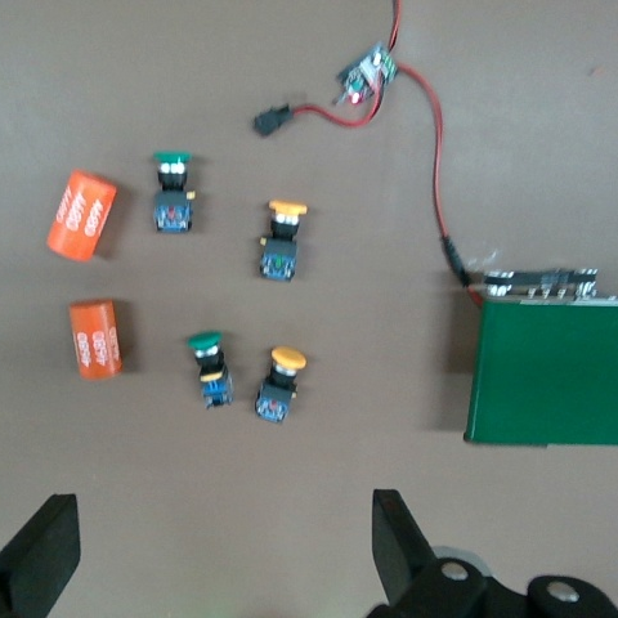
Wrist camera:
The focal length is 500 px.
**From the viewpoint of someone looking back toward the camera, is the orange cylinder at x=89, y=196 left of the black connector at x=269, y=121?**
no

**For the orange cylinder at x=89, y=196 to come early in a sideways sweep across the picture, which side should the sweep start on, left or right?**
left

